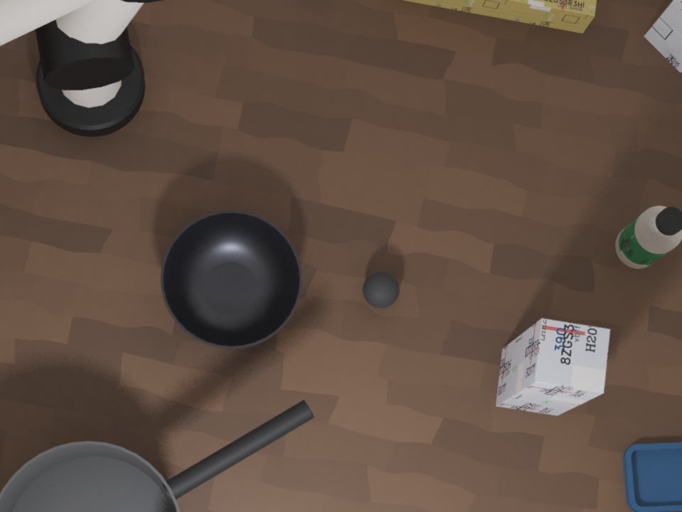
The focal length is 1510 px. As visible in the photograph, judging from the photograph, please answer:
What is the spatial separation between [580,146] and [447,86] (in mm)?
176

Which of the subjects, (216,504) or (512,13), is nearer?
(216,504)

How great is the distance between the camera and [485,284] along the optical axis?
1.781m

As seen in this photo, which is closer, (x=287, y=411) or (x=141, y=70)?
(x=287, y=411)

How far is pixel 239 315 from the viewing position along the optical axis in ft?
5.705

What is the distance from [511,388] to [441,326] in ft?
0.433

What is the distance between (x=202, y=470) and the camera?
1.580 m

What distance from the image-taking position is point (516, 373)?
5.442 feet

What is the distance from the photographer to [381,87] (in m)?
1.821

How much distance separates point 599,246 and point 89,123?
0.617 metres

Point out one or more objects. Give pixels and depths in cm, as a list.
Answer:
- box [553,367]: 155.8 cm
- ball [381,289]: 172.3 cm

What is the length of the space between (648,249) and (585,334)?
0.199 metres

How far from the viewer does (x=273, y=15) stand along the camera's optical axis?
1827mm

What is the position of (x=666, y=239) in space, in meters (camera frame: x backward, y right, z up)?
(-1.697, 0.365, 0.019)

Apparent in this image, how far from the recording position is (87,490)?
5.509 feet

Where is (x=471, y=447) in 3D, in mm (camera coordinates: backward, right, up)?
(-1737, 150, -220)

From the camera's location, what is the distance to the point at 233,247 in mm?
1750

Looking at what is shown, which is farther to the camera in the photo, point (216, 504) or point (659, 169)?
point (659, 169)
